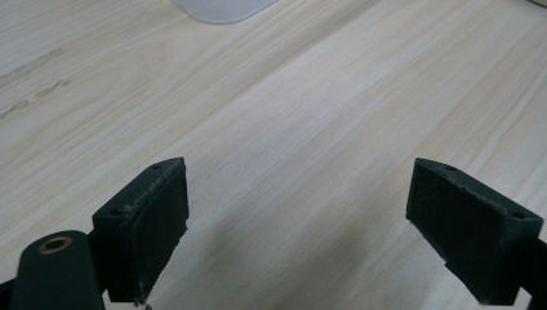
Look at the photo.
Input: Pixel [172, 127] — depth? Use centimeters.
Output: 14.6 cm.
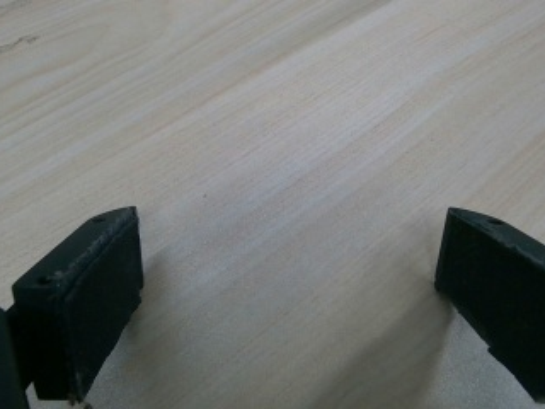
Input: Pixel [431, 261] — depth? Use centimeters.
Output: 11.0 cm.
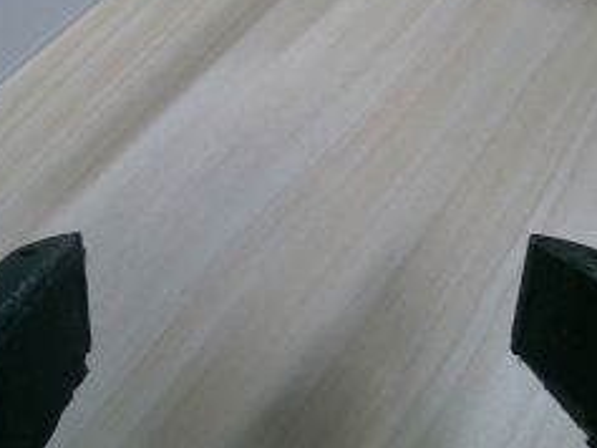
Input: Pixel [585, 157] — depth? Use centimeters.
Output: 17.3 cm.
